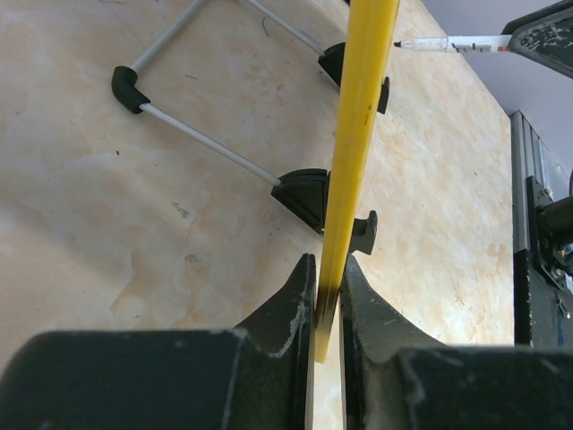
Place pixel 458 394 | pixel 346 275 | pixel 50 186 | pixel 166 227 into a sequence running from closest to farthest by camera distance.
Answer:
1. pixel 458 394
2. pixel 346 275
3. pixel 50 186
4. pixel 166 227

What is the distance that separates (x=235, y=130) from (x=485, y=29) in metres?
0.619

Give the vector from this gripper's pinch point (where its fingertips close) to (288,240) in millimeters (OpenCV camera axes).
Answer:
(-14, -4, 87)

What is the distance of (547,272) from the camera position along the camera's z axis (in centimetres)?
44.2

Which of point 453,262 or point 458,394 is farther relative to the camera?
point 453,262

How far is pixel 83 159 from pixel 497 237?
415mm

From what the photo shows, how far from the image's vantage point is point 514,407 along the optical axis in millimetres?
29

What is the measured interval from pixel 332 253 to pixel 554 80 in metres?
0.791

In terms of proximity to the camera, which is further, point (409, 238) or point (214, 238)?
point (409, 238)

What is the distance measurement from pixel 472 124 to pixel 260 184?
42.0 cm

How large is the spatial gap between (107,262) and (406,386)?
15.9 cm

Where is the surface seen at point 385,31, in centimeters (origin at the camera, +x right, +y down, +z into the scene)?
(1.5, -2.9, 5.9)

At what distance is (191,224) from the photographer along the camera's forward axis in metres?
0.201

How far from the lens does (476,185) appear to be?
17.67 inches

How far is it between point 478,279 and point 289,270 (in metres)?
0.228

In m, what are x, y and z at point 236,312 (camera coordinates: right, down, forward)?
(-0.024, 0.048, 0.196)

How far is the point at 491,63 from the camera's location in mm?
671

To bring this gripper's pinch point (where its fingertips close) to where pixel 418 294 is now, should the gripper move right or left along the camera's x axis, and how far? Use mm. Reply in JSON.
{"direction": "right", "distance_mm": 87}

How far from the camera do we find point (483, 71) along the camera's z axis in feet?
2.238

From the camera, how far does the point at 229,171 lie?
0.753ft

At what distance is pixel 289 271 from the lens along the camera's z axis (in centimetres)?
22.6

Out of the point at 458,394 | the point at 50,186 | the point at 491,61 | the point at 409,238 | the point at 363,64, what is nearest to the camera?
the point at 458,394

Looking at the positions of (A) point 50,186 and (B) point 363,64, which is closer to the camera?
(B) point 363,64

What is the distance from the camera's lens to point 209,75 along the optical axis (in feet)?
0.822

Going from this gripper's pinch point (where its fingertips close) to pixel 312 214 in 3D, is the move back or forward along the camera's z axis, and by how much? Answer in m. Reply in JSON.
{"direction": "forward", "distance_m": 0.083}

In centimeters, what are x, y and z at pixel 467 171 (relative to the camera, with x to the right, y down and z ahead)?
(22.0, -5.3, 44.8)

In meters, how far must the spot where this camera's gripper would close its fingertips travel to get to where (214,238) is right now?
0.078
